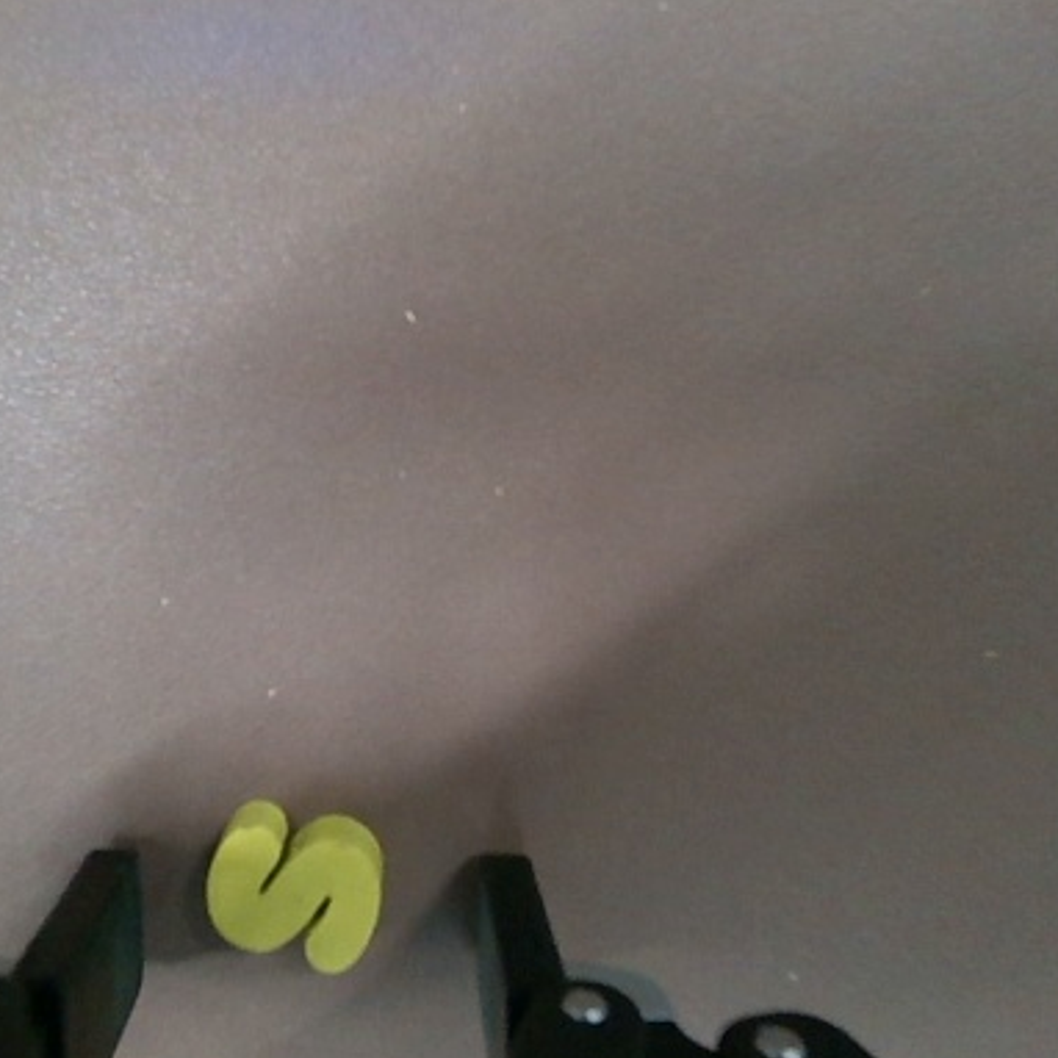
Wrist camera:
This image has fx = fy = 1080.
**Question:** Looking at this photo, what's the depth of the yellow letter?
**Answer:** 14.8 cm

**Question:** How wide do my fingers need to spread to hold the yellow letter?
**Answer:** 2.3 cm

